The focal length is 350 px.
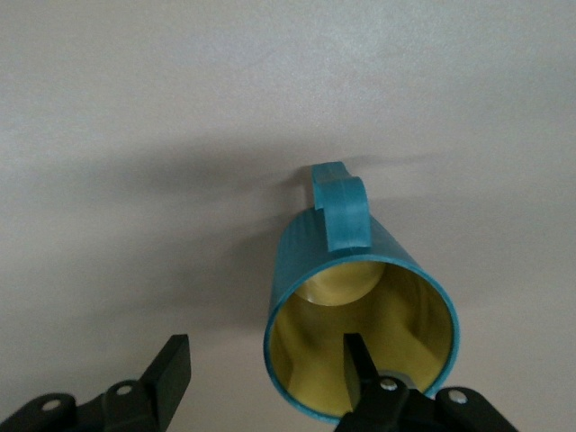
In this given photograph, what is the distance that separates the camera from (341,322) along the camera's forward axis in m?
0.22

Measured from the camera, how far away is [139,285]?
23.6 cm

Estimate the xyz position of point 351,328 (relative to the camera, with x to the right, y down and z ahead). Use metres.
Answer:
(0.037, 0.067, 0.210)

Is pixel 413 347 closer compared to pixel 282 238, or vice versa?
pixel 413 347

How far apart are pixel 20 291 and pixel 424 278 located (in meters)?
0.26

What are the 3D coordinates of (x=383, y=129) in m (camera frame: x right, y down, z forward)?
(0.055, -0.052, 0.204)

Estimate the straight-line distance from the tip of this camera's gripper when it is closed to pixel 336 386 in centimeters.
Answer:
4.1

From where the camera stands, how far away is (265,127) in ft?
0.67

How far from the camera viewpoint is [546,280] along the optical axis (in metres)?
0.23

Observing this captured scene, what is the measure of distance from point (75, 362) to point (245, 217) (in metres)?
0.17

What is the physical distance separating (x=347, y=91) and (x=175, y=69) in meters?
0.10

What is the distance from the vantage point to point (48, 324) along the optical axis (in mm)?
245

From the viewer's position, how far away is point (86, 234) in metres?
0.23

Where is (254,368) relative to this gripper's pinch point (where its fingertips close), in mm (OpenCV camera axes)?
(-16, 52, 93)

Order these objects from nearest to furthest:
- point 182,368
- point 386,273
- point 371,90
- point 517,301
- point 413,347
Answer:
point 182,368 → point 413,347 → point 371,90 → point 386,273 → point 517,301

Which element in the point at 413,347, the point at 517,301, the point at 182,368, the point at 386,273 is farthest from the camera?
the point at 517,301

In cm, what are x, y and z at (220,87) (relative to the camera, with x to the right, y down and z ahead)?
(-3.9, -7.4, 19.8)

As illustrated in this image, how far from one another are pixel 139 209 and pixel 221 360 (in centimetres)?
12.4

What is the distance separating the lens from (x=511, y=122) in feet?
0.67

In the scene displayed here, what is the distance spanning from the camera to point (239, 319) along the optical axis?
24.4cm

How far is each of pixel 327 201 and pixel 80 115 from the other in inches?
6.31

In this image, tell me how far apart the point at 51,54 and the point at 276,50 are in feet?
0.41

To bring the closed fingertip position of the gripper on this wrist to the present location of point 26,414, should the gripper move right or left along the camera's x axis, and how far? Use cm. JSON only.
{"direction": "left", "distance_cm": 6.4}

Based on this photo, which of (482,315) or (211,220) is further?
(482,315)

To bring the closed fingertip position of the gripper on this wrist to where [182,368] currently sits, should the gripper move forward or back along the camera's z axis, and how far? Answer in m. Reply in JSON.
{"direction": "back", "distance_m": 0.020}

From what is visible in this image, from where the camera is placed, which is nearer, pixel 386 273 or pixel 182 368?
pixel 182 368

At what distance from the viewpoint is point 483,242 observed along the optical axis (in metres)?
0.23
